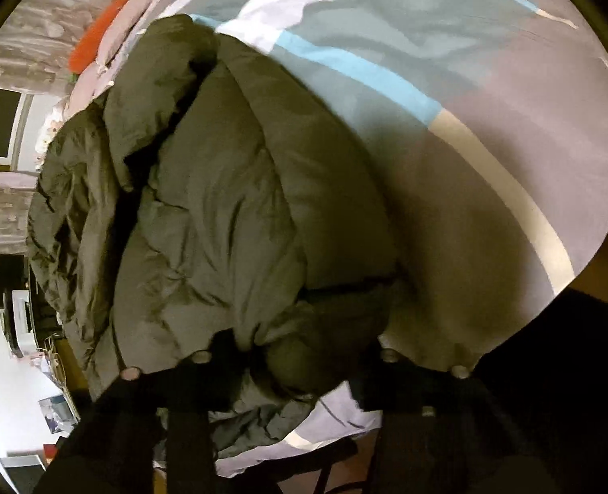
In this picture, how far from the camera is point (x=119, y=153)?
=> It's about 15.6 centimetres away.
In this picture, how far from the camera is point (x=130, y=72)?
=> It's about 12.9 centimetres away.
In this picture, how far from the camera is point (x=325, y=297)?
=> It's about 8.2 centimetres away.
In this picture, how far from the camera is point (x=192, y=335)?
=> It's about 14.0 centimetres away.
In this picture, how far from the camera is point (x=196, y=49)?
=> It's about 12.8 centimetres away.
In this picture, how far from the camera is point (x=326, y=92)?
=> It's about 11.3 centimetres away.
